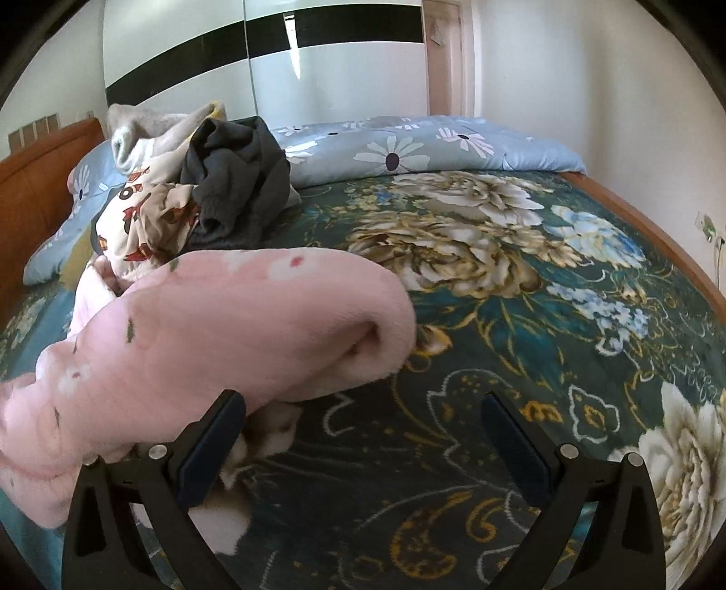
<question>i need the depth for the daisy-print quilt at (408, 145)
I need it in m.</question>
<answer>around 0.515m</answer>
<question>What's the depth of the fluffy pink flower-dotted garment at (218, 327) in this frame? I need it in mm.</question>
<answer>around 130mm</answer>
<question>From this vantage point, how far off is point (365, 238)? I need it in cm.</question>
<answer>around 33.3cm</answer>
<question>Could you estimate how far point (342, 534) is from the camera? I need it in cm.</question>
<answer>around 11.7cm</answer>
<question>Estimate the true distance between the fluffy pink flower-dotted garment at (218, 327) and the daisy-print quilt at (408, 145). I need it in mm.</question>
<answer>around 559mm</answer>
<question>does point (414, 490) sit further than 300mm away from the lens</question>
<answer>no</answer>
